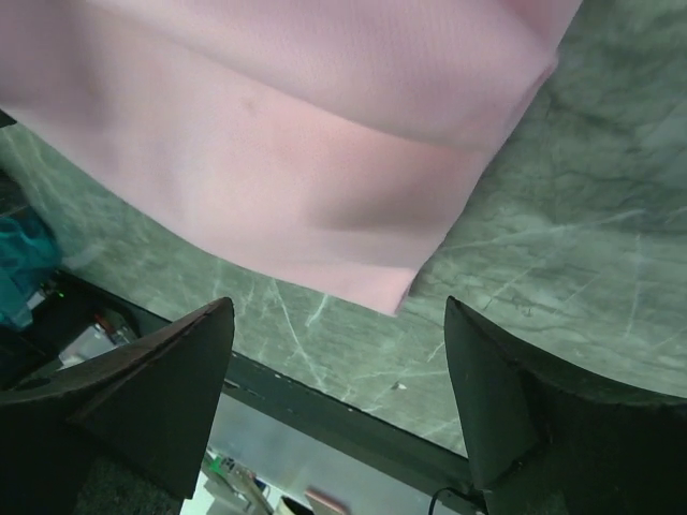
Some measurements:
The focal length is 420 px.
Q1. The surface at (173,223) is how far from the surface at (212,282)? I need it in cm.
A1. 14.0 centimetres

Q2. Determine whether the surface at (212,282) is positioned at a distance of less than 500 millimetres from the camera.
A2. Yes

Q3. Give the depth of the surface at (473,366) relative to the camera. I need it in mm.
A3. 109 millimetres

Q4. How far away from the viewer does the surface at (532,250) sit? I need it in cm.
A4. 17.7 centimetres

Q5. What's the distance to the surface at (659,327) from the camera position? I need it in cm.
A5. 17.3 centimetres

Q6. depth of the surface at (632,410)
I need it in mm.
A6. 48 millimetres

